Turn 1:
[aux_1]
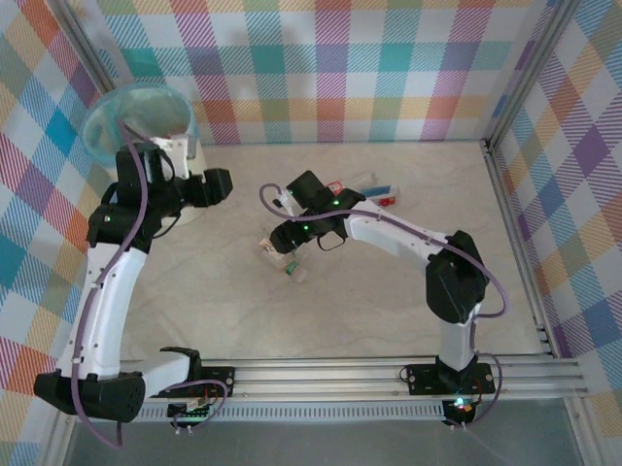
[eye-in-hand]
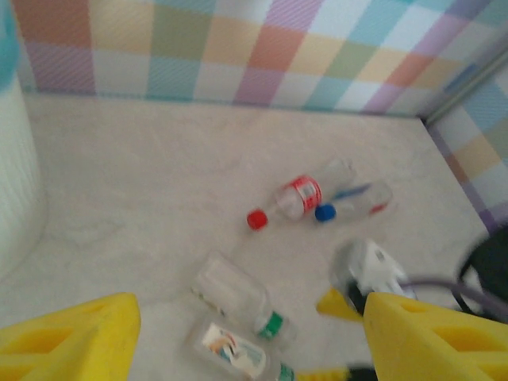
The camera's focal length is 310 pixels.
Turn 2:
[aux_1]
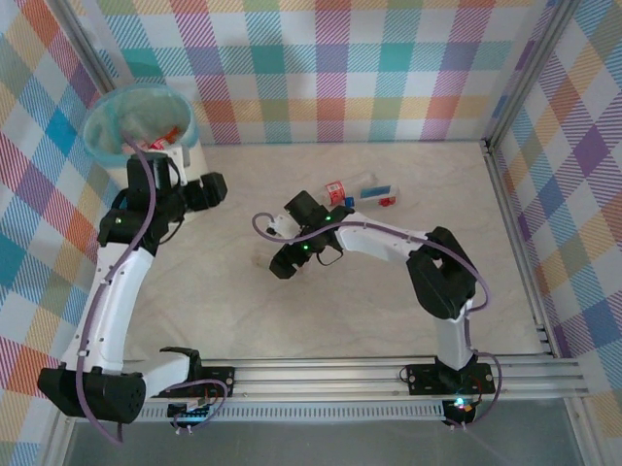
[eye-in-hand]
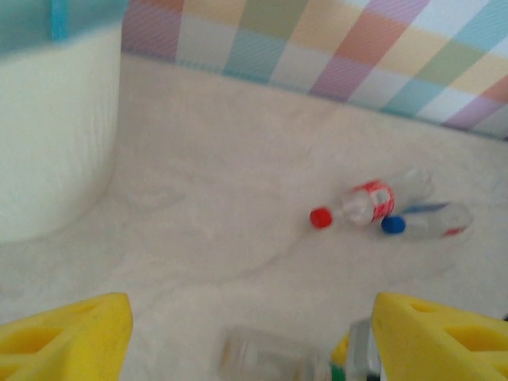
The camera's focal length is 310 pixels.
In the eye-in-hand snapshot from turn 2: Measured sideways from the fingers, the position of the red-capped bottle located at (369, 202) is 17.3 cm right.
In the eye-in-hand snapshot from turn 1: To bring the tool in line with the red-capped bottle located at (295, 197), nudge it right.
